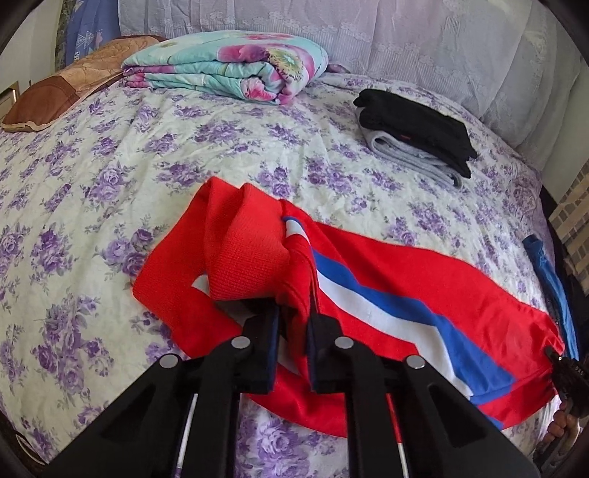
As far as I can tell, the folded flowered blanket at pixel (233, 64) is 33 cm from the camera.
As far as I can tell, the bed at pixel (106, 174) is 18 cm from the camera.
As far as I can tell, the spot at (234, 378) is 6 cm from the camera.
As far as I can tell, the spot at (139, 108) is 27 cm from the camera.
As far as I can tell, the spot at (273, 414) is 11 cm from the camera.
As far as I can tell, the spot at (143, 296) is 11 cm from the camera.
